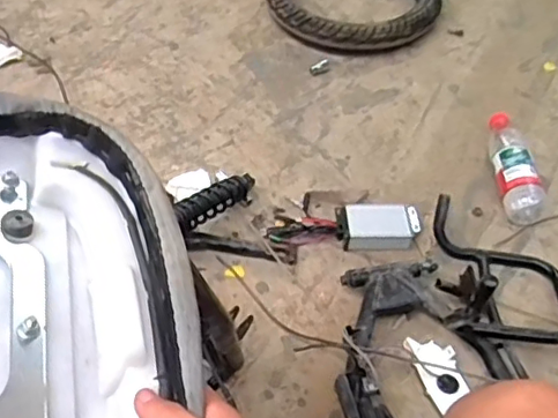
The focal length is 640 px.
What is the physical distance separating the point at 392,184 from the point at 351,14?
431mm

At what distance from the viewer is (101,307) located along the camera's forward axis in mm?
429

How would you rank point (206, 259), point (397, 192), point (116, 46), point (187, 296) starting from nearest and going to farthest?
point (187, 296) → point (206, 259) → point (397, 192) → point (116, 46)

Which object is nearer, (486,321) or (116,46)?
(486,321)

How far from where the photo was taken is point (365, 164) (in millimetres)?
1122

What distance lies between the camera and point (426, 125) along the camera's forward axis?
117.6 cm

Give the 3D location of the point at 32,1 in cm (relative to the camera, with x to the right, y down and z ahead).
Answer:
(-52.9, -44.5, 135.6)

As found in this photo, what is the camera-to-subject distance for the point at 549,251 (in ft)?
3.352

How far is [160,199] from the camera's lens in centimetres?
45.2

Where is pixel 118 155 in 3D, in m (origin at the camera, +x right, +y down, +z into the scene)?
(-0.121, -0.040, 0.478)

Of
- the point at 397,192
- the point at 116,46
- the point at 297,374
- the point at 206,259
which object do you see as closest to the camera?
the point at 297,374

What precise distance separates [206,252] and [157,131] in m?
0.286

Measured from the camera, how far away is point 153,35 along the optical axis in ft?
4.270

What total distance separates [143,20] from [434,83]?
0.600 m

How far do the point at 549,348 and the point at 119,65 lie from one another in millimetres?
898

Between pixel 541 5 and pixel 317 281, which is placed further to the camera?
pixel 541 5

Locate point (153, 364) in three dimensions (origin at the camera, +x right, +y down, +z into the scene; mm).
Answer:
(-79, 97, 393)

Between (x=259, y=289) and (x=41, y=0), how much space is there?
84.2 cm

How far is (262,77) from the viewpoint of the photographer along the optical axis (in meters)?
1.239

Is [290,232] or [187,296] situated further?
[290,232]

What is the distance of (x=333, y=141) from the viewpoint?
1155mm

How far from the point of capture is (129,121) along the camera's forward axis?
116.1cm

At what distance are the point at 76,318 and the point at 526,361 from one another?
26.71 inches
